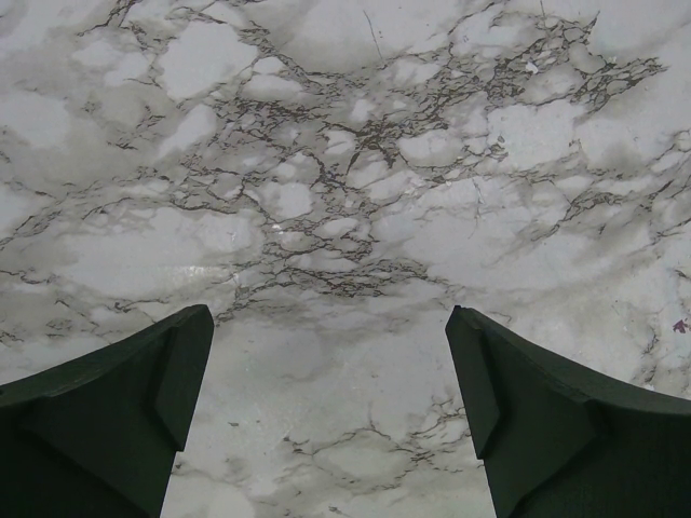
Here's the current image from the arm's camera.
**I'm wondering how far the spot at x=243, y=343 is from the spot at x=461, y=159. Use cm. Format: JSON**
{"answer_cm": 17.5}

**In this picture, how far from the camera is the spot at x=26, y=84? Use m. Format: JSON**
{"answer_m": 0.241}

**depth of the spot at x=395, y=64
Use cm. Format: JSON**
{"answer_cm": 25.8}

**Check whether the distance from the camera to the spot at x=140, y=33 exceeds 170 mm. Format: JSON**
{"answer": true}

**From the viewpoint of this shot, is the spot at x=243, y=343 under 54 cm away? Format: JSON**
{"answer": true}

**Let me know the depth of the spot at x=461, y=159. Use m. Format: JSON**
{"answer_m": 0.263}

